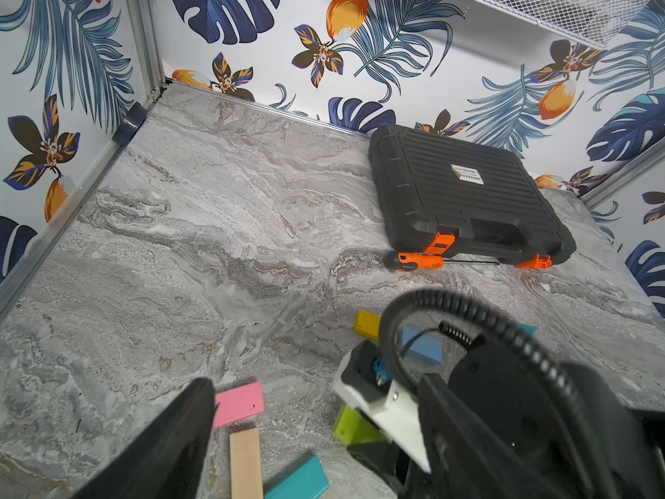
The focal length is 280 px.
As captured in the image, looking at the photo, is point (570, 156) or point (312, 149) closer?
point (312, 149)

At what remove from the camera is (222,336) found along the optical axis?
0.347m

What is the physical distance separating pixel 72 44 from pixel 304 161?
1.250ft

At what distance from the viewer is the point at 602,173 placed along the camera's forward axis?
81.0 cm

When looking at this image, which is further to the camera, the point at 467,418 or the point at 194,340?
the point at 194,340

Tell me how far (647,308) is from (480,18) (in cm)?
66.2

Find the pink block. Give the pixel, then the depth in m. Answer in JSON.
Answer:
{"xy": [237, 404], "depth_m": 0.305}

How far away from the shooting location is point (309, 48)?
0.567 m

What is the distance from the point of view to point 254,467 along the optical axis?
0.284 metres

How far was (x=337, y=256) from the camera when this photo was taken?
0.463 metres

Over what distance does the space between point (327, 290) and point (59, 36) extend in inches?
18.89

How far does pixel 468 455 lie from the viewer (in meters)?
0.072

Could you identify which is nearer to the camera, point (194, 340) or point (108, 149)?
point (194, 340)

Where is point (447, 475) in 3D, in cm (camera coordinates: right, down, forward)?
(3.3, 6.1, 8.5)

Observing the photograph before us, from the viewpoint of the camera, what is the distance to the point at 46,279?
316 mm

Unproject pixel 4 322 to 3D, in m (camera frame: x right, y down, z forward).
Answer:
(-0.354, 0.075, 0.284)

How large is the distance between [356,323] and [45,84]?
50.3cm

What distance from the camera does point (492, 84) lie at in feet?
2.076
